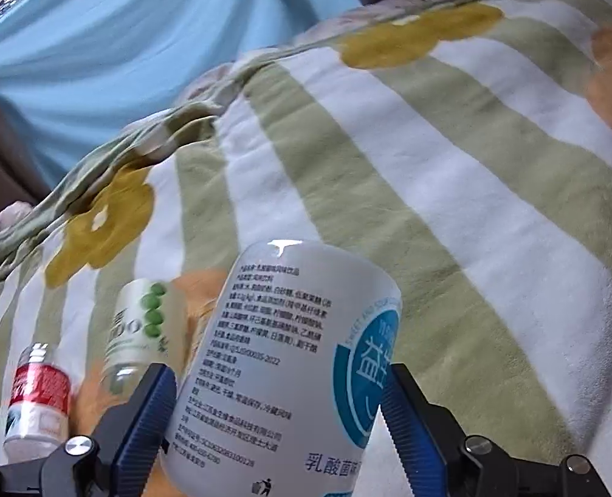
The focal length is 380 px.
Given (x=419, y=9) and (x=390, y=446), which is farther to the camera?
(x=419, y=9)

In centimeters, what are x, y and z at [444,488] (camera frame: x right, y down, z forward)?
(3.1, 5.0, 6.4)

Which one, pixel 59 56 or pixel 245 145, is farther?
pixel 59 56

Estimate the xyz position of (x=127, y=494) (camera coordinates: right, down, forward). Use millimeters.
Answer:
(-38, 54, 62)

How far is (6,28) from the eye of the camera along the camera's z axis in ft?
2.26

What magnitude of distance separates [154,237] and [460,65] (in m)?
0.41

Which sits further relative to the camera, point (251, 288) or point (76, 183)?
point (76, 183)

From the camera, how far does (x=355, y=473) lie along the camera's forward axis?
8.7 cm

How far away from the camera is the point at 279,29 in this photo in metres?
0.96

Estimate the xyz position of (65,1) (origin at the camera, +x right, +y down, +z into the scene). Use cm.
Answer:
(-65.8, -73.0, 72.3)

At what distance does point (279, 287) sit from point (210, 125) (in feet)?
1.77

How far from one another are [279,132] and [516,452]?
15.54 inches

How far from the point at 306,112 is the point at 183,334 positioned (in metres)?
0.29

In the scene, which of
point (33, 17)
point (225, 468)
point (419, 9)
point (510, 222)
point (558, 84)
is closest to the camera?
point (225, 468)

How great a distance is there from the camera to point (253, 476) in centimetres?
7.3

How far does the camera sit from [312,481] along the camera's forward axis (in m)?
0.08

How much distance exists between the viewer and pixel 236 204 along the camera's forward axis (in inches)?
15.45

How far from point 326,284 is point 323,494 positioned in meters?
0.05

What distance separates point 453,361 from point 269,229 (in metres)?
0.20

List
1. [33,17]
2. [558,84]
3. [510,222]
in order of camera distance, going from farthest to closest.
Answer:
[33,17] → [558,84] → [510,222]

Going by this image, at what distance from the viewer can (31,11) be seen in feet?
2.29

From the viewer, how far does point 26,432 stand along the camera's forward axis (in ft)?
0.70

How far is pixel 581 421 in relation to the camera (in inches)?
5.02
